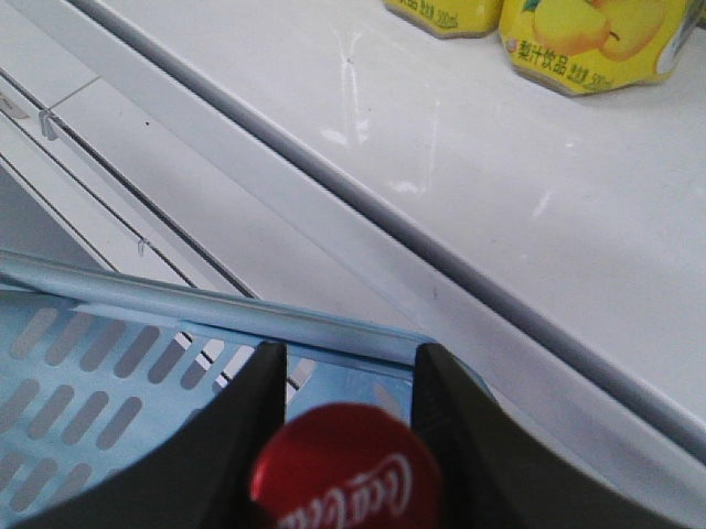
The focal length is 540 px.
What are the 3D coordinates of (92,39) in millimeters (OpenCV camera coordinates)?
(-128, -102, 268)

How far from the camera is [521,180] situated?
20.6 cm

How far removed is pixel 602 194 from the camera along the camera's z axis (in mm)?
202

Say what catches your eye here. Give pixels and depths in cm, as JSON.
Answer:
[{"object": "red cap", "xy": [348, 473], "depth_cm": 7.6}]

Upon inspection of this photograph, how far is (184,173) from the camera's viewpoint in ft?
1.979

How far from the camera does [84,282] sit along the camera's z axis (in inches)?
6.96

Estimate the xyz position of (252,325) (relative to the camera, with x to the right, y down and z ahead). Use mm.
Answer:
(-32, 23, 166)

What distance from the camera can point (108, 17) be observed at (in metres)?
0.266

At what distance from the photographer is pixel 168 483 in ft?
0.219

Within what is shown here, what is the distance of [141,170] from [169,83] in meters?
0.398

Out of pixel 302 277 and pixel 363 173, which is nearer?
pixel 363 173

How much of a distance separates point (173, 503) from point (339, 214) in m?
0.153

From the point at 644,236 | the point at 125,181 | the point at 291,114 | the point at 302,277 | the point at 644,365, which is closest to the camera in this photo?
the point at 644,365

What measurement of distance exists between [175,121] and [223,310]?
0.122m

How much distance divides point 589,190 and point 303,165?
10.7 centimetres

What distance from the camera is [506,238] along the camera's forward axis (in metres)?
0.193

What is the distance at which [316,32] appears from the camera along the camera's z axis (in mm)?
253

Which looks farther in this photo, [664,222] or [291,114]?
[291,114]
